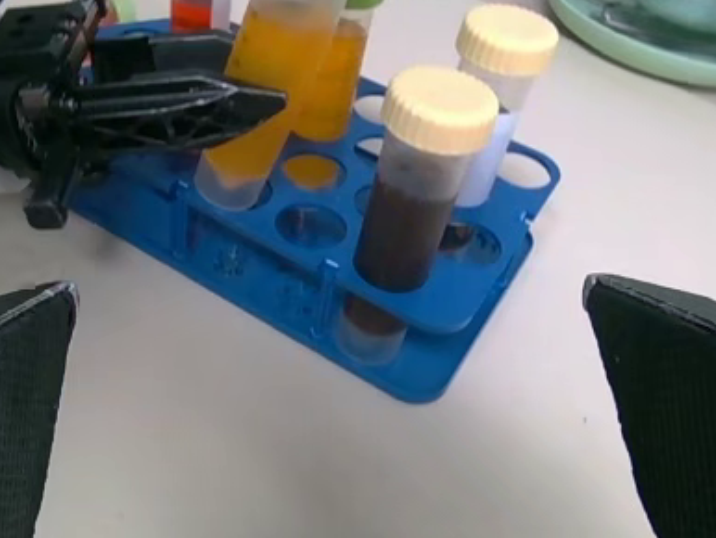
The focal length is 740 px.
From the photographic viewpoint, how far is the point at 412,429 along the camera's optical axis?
27.6cm

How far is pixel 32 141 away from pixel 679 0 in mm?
450

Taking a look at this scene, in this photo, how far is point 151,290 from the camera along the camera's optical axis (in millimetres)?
298

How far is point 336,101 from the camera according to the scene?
0.31 metres

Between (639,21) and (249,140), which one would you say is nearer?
(249,140)

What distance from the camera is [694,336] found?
8.1cm

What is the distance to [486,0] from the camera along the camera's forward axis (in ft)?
1.87

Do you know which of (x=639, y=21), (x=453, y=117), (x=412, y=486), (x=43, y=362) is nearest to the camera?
(x=43, y=362)

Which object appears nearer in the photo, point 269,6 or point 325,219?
point 269,6

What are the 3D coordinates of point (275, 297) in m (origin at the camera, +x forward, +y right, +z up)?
(0.304, -0.035, -0.012)

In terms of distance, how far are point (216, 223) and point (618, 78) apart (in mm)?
331

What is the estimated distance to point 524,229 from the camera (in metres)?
0.30

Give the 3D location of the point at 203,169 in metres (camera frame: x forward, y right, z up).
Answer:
(0.277, -0.060, 0.038)

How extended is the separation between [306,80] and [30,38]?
0.317 ft

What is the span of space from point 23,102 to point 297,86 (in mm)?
93

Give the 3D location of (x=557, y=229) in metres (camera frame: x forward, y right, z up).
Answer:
(0.379, 0.097, 0.020)

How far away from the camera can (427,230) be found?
24.5 centimetres

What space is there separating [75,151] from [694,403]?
21.4cm

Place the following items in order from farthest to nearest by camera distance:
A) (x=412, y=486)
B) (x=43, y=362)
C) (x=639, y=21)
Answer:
(x=639, y=21) → (x=412, y=486) → (x=43, y=362)

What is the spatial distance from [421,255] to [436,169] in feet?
0.12

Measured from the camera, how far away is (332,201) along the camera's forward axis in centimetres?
29.3

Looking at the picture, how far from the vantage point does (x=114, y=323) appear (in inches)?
11.07

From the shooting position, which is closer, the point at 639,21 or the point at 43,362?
the point at 43,362
